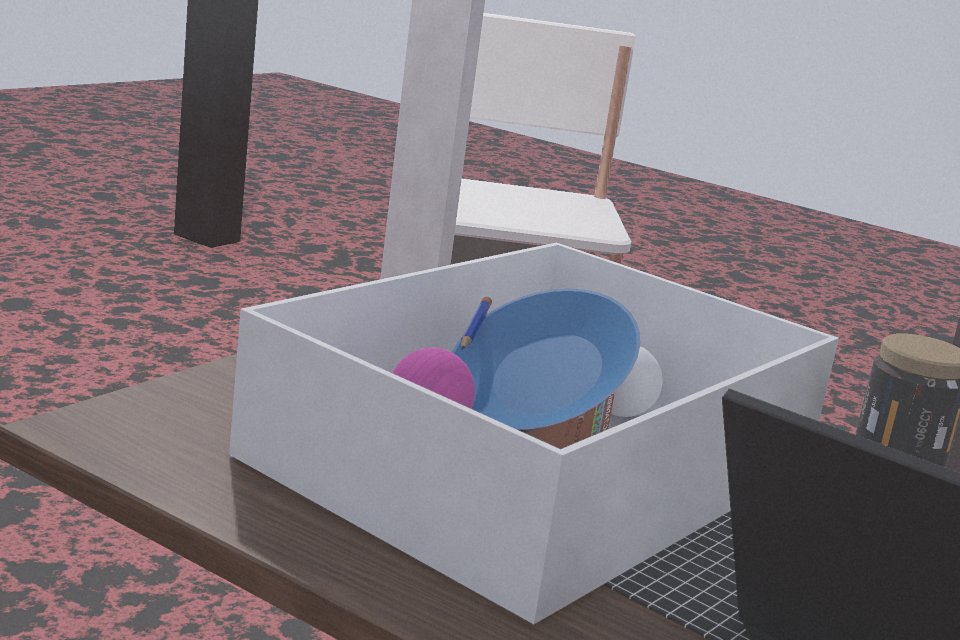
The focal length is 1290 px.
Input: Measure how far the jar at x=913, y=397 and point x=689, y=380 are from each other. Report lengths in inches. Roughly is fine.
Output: Going straight from the jar at x=913, y=397 to point x=689, y=380 covers 8 inches.
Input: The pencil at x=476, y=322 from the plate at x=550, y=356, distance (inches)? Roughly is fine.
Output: distance from the pencil at x=476, y=322 to the plate at x=550, y=356 is roughly 3 inches
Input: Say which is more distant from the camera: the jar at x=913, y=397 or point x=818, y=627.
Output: Of the pair the jar at x=913, y=397 and point x=818, y=627, the one farther out is the jar at x=913, y=397.
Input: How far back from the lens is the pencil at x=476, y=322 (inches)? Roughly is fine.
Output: From the viewpoint of this photo, the pencil at x=476, y=322 is 43 inches away.
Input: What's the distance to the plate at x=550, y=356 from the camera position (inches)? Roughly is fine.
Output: The z-distance from the camera to the plate at x=550, y=356 is 42 inches.
